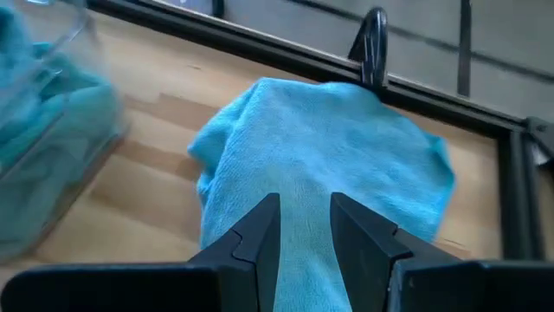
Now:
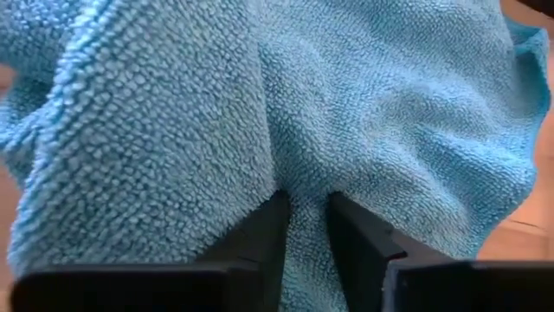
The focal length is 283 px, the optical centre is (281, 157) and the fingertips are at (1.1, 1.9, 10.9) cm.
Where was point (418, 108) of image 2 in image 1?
[375, 183]
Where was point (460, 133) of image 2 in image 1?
[401, 196]
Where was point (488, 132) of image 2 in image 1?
[418, 195]
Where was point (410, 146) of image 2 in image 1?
[372, 204]
